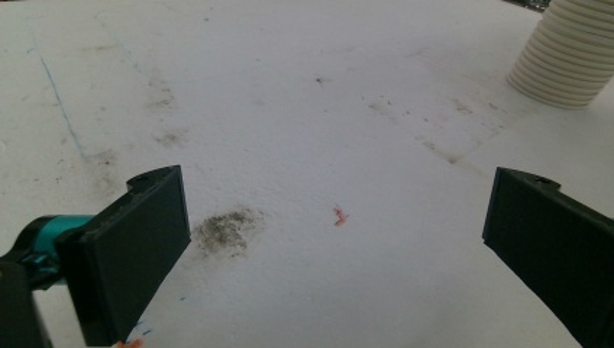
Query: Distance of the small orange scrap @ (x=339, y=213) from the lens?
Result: I'd say 16.2cm.
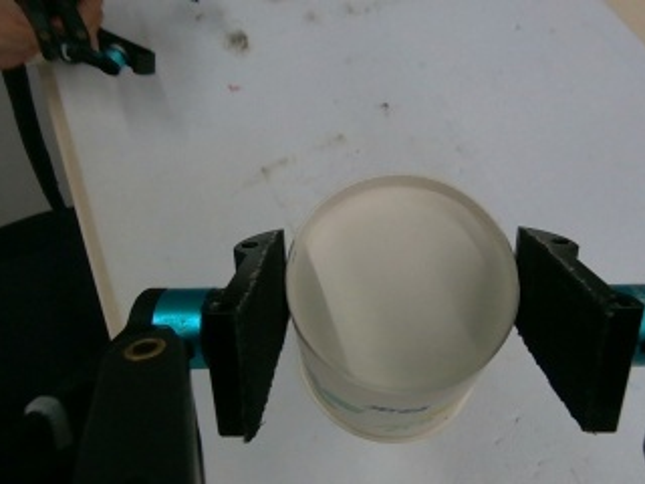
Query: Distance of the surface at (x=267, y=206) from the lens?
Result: I'd say 35.4cm.
